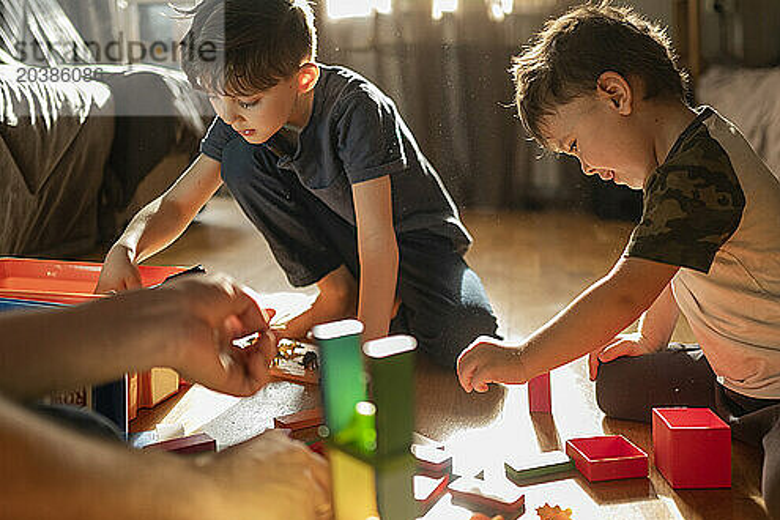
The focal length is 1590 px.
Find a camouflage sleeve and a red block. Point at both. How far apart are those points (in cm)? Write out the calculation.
Camouflage sleeve: at (689, 207), depth ≈ 180.3 cm
Red block: at (692, 448), depth ≈ 183.1 cm
Offset in the image plane ≈ 27.6 cm
Depth offset = 183.1 - 180.3 = 2.8 cm
Total distance = √(offset in the image plane² + depth offset²) = √(27.6² + 2.8²) = 27.7 cm
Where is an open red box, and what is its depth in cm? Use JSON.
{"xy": [607, 457], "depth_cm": 188.6}
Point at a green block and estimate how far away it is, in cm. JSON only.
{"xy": [375, 511], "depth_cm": 134.0}
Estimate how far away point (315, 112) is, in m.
2.298
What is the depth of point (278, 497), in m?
1.410
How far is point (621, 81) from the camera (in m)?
1.893
